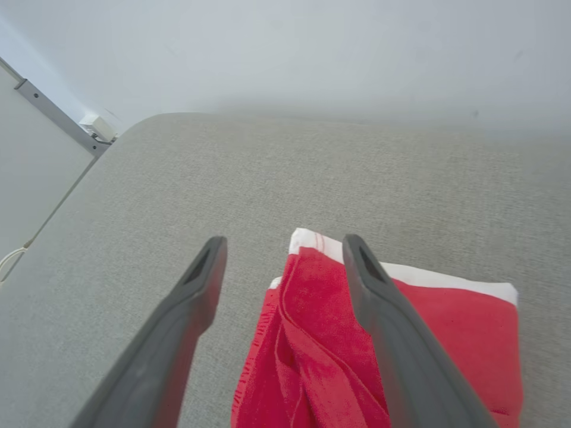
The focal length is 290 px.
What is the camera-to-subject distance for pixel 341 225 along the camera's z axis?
0.849 feet

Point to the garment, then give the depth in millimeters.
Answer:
(448, 321), 154 millimeters

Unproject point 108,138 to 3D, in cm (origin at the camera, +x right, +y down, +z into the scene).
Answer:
(-63.6, -27.2, 106.3)

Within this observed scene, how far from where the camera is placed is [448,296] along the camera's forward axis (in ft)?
0.531

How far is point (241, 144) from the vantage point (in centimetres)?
38.3

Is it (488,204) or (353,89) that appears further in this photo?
(353,89)

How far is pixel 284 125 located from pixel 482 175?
0.774ft

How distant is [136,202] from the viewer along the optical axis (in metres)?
0.381

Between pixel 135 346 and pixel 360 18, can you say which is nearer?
pixel 135 346

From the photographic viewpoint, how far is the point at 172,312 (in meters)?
0.073

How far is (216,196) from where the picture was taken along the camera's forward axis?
13.16 inches

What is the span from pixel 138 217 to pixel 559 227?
1.378 ft

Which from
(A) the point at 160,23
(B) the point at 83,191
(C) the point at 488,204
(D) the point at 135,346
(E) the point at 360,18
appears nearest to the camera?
(D) the point at 135,346

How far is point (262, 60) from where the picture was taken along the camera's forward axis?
512 millimetres

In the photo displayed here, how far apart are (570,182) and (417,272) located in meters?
0.164

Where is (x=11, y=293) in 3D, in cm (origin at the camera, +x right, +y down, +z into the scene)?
(-39.1, 11.3, 39.7)

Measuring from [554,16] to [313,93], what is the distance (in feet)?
1.071

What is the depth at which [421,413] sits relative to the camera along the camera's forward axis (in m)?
0.051
